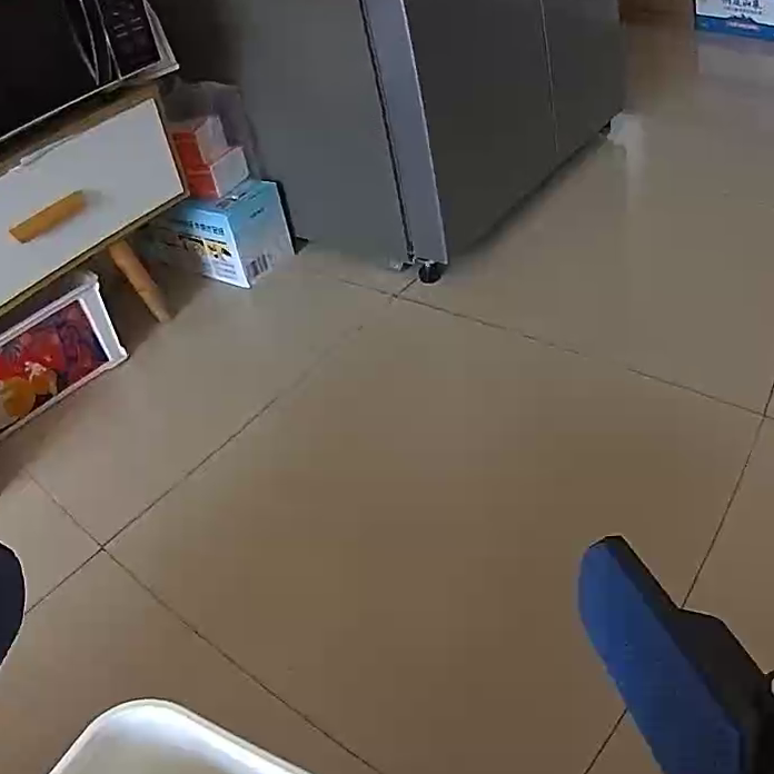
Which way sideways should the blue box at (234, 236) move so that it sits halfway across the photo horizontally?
Right
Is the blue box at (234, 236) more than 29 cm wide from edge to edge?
No
